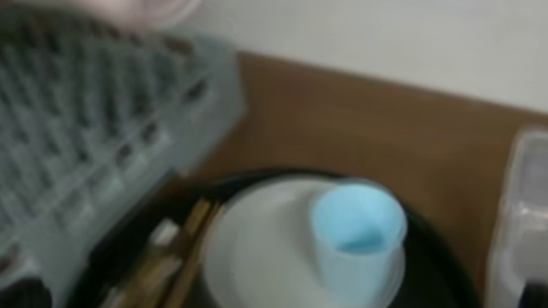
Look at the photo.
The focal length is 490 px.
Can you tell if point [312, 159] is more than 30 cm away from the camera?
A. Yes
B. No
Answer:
A.
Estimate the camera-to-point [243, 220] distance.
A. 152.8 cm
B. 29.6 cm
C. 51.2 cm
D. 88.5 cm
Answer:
C.
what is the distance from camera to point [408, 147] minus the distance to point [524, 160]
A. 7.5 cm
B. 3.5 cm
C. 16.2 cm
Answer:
C.
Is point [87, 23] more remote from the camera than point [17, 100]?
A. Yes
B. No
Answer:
A.
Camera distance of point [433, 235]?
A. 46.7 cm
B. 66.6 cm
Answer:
A.
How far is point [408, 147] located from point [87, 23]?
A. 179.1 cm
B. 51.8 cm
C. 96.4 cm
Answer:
B.
